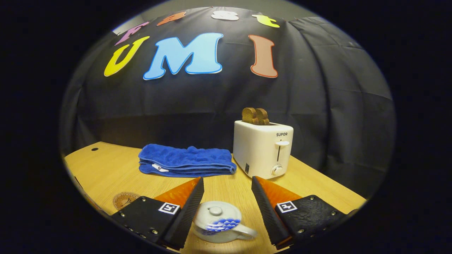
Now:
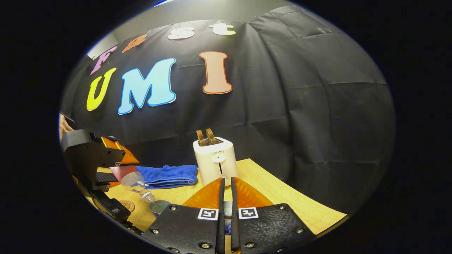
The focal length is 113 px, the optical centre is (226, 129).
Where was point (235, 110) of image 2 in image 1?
[279, 97]
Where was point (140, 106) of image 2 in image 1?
[174, 72]
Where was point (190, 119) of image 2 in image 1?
[231, 96]
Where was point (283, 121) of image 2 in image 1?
[322, 118]
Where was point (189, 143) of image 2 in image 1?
[227, 123]
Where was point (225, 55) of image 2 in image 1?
[272, 43]
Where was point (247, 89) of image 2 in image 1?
[291, 80]
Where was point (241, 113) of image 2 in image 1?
[283, 102]
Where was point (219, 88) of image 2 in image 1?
[266, 71]
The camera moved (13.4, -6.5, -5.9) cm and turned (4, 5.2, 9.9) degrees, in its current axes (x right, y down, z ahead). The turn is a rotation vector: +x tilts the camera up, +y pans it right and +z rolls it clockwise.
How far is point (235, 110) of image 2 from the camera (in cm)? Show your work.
Same point in image 1: (279, 97)
Lens distortion: too large to triangulate
Depth by eye ≈ 58.6 cm
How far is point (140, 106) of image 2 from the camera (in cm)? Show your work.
Same point in image 1: (174, 72)
Lens distortion: too large to triangulate
Depth by eye ≈ 42.3 cm
